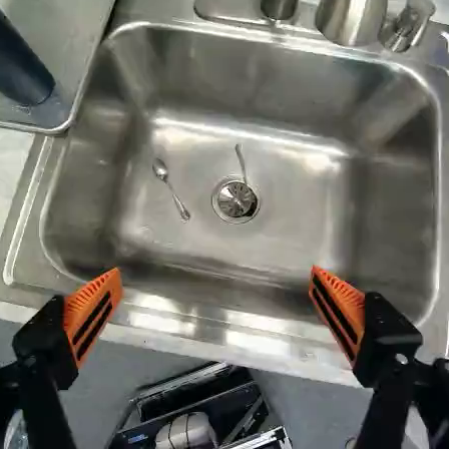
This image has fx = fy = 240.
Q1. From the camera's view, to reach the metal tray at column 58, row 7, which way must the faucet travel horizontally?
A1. left

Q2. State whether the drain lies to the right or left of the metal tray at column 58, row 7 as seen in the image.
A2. right

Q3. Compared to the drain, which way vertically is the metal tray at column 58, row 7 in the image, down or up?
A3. up

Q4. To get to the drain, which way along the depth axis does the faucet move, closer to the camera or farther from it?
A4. farther

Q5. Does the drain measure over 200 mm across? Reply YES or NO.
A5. NO

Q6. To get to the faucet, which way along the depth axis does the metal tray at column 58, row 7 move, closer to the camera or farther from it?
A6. closer

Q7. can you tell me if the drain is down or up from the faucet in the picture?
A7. down

